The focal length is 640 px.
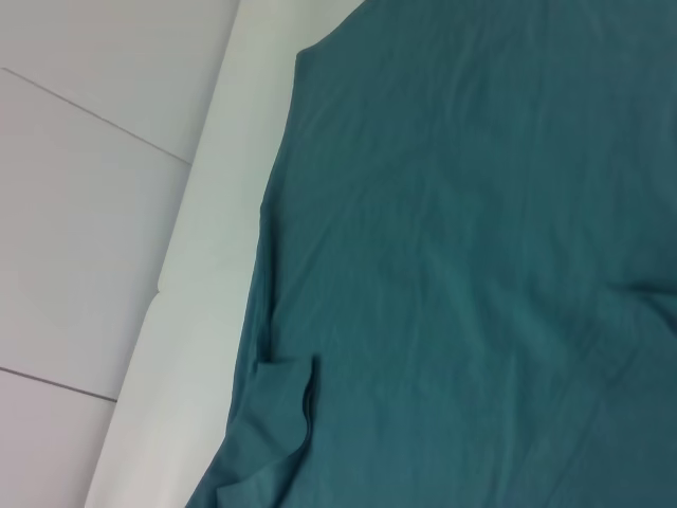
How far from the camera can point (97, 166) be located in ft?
3.039

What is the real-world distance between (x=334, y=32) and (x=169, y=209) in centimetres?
39.3

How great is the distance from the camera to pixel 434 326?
1.409ft

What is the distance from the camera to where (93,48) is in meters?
0.956

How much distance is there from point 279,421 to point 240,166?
0.414 metres

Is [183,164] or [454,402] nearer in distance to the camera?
[454,402]

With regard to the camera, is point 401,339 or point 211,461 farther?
point 211,461

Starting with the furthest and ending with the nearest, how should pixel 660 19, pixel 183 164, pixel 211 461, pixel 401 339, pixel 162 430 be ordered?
pixel 183 164 > pixel 162 430 > pixel 211 461 > pixel 401 339 > pixel 660 19

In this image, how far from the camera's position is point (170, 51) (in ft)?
3.394

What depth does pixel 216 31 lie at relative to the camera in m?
1.094

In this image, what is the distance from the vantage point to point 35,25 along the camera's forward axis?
35.78 inches

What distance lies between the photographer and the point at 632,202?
1.133 feet

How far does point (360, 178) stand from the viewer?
58.1cm

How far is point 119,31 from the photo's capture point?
98.5 cm

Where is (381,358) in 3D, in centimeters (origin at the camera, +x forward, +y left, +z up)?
(46.1, -2.6, -7.4)

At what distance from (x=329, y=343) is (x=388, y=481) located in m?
0.137

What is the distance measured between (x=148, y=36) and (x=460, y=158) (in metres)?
0.720

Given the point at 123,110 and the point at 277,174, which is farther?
the point at 123,110

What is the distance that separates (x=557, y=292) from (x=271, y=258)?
0.350 metres

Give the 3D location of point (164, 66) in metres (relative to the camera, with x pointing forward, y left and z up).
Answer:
(1.023, 0.286, 0.301)

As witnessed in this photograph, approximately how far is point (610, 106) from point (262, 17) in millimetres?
746

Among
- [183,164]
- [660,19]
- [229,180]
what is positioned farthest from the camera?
[183,164]

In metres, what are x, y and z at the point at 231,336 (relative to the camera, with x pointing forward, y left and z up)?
(0.670, 0.119, -0.083)
